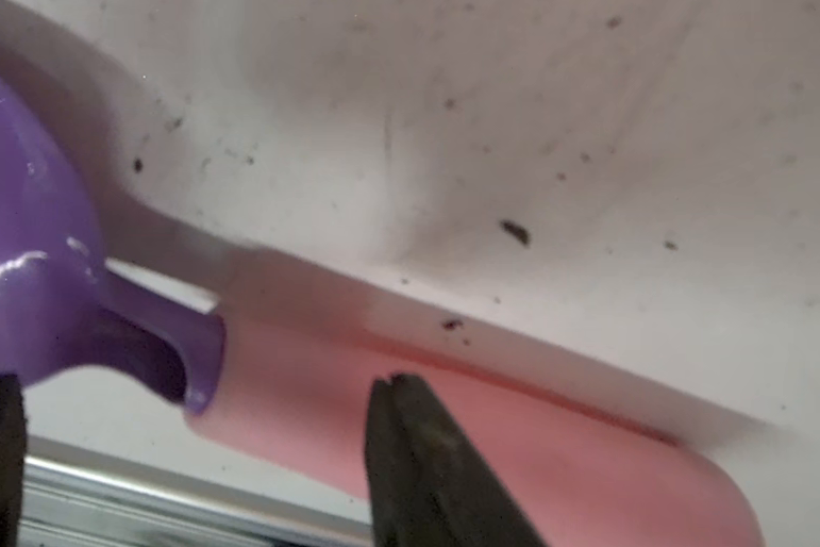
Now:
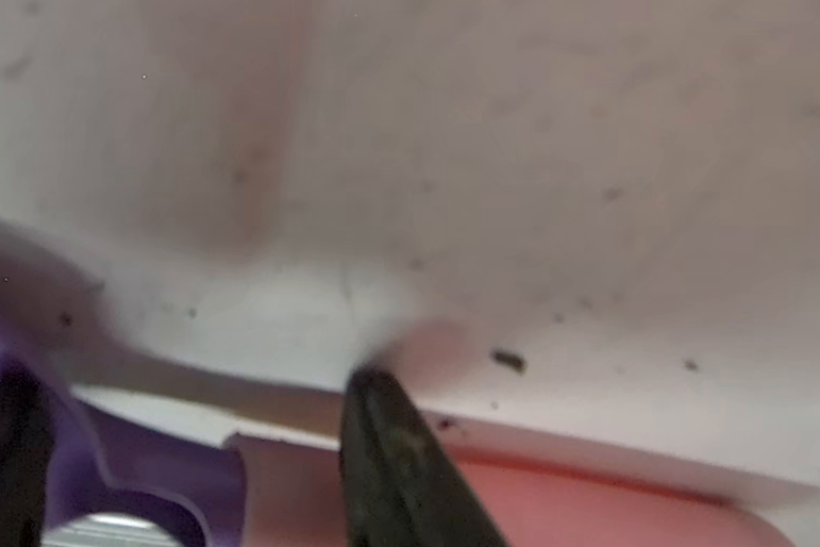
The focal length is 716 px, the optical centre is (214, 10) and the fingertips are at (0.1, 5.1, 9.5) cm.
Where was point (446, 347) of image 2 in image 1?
[463, 215]
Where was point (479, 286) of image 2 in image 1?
[498, 134]
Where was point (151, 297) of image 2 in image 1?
[219, 139]
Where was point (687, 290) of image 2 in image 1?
[669, 148]
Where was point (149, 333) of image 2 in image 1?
[207, 187]
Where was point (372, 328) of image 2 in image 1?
[403, 184]
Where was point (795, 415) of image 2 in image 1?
[753, 323]
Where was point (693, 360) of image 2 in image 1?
[673, 238]
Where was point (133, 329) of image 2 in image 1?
[194, 181]
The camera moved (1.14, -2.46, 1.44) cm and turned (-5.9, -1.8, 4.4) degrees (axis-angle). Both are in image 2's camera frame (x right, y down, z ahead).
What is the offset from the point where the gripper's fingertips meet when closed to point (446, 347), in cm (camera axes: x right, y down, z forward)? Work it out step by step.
Match in image 1: (463, 215)
Lens distortion: small
Corrected for the turn = (463, 215) rotated by (5.9, 1.8, -4.4) degrees = (495, 119)
Shift in y = 119 - 347 = -228 px
Pixels from centre = 119 - 10 = 109 px
Depth = (focal length * move down - pixels from centre * move ahead) / shift = (716 * (-2.46) - 109 * 1.44) / (-228) = (-1761.36 - 156.96) / (-228) = -1918.32 / (-228) = 8.4 cm
Right of the camera ~ 2.7 cm
Down from the camera ~ 3.7 cm
Offset = (right, down, depth) - fingertips = (2.7, 3.7, 8.4) - (0.1, 5.1, 9.5) = (2.6, -1.4, -1.1) cm
Between the fingers? maybe
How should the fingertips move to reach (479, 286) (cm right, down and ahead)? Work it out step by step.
Match in image 1: (498, 134)
Lens distortion: small
Corrected for the turn = (498, 134) rotated by (5.9, 1.8, -4.4) degrees = (527, 37)
Shift in y = 37 - 286 = -249 px
Pixels from centre = 37 - 10 = 27 px
Depth = (focal length * move down - pixels from centre * move ahead) / shift = (716 * (-2.46) - 27 * 1.44) / (-249) = (-1761.36 - 38.88) / (-249) = -1800.24 / (-249) = 7.2 cm
Right of the camera ~ 2.7 cm
Down from the camera ~ 2.6 cm
Offset = (right, down, depth) - fingertips = (2.7, 2.6, 7.2) - (0.1, 5.1, 9.5) = (2.6, -2.5, -2.3) cm
Between the fingers? no
